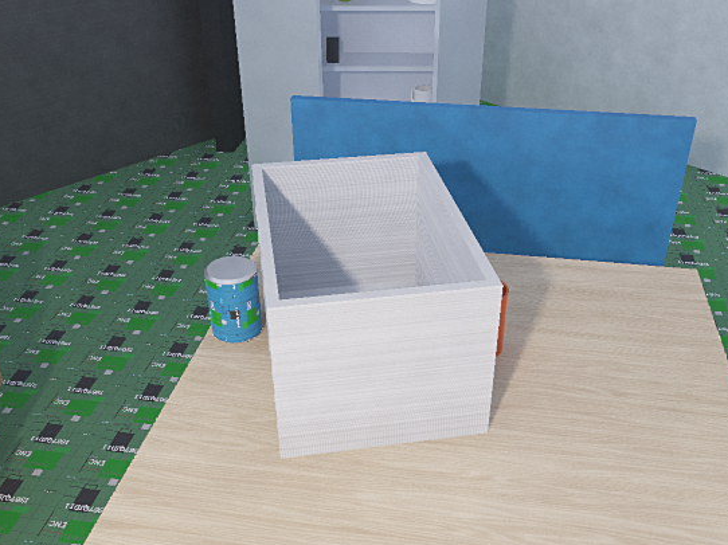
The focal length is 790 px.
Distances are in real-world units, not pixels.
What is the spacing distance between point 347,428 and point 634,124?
887mm

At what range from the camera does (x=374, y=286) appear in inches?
50.31

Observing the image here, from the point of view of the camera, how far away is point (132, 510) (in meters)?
0.89

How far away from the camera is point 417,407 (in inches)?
37.33

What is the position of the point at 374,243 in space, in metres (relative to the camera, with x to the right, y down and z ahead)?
(0.016, -0.045, 1.247)

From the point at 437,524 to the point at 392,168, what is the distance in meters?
0.54

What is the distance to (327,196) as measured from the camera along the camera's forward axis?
119.1cm

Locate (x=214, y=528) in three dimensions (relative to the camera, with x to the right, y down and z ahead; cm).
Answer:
(-16.5, 28.2, 86.5)

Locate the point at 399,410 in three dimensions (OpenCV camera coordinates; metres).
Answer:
(0.043, 0.165, 0.946)

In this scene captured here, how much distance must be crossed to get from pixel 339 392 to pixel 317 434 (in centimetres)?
6.7

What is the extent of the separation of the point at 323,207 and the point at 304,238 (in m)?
0.06

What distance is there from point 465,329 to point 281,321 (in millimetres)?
210

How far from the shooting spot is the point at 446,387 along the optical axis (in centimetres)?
93.9

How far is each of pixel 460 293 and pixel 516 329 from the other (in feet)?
1.10

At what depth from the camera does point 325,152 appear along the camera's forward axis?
162.8cm

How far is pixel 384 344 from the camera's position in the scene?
0.89 metres

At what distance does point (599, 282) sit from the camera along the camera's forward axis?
128.8 cm

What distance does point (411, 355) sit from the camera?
35.63 inches
